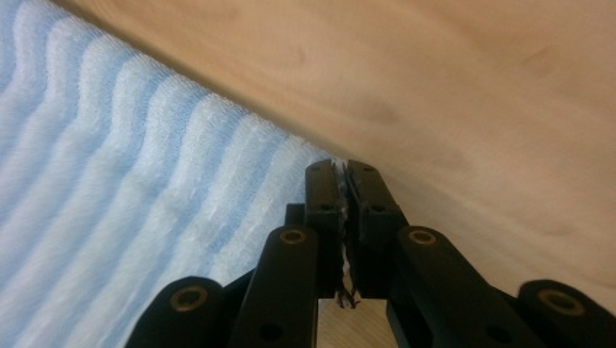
Of the pair the spot at (x=549, y=70) and the spot at (x=176, y=331), the one farther out is the spot at (x=549, y=70).
The range from the camera to the towel at pixel (x=131, y=180) is 5.3 in.
The distance of the spot at (x=135, y=25) from the towel at pixel (x=131, y=180) is about 3.3 in.
